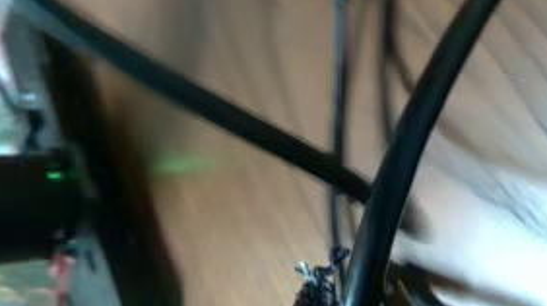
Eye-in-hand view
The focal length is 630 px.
point (x=371, y=159) z-depth - 224 millimeters
spatial distance point (x=194, y=192) to point (x=528, y=8) - 192 millimeters
point (x=278, y=268) camera range - 265 millimeters
point (x=194, y=192) distance to camera - 317 millimeters
depth of point (x=136, y=229) - 360 millimeters
nearer of point (x=534, y=171) and point (x=109, y=2) - point (x=534, y=171)
depth of point (x=528, y=8) - 174 millimeters
